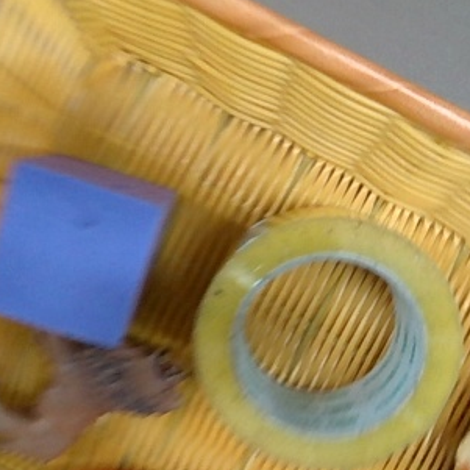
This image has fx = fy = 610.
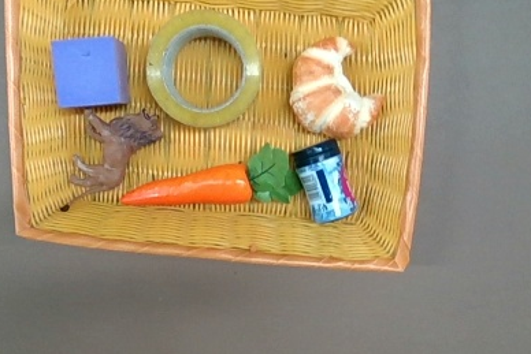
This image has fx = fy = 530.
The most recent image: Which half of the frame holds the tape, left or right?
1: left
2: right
1
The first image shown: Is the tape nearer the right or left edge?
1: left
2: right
2
